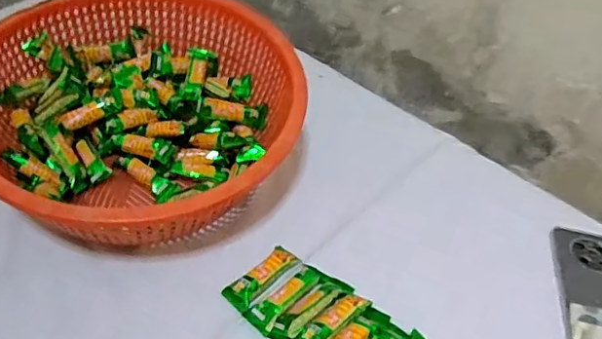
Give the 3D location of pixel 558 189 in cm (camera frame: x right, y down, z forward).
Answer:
(38.6, 3.2, 89.0)

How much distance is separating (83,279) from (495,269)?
0.442m

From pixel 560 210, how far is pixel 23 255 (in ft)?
2.000

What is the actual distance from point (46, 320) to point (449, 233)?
44.9cm

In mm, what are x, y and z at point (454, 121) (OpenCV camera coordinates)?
(244, -77, 932)

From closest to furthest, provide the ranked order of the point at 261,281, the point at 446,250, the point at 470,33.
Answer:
the point at 261,281 → the point at 446,250 → the point at 470,33

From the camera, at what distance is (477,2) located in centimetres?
82.3

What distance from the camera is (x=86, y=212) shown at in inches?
17.59

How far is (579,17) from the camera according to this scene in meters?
0.749

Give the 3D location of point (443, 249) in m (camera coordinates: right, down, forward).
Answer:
(0.158, 0.091, 0.642)

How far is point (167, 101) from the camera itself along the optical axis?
0.651 m

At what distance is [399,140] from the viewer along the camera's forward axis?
2.416 feet

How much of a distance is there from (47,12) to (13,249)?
0.295m

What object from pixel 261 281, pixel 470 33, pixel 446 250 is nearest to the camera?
pixel 261 281

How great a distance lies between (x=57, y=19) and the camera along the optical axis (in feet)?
2.137

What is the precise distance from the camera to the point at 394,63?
96.9 centimetres

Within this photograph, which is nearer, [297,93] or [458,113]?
[297,93]

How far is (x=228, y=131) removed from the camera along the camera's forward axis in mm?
627

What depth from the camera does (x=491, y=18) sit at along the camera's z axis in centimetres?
82.1

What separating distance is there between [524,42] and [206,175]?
1.603 ft

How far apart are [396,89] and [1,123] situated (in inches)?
25.51

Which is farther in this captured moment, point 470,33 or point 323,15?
point 323,15
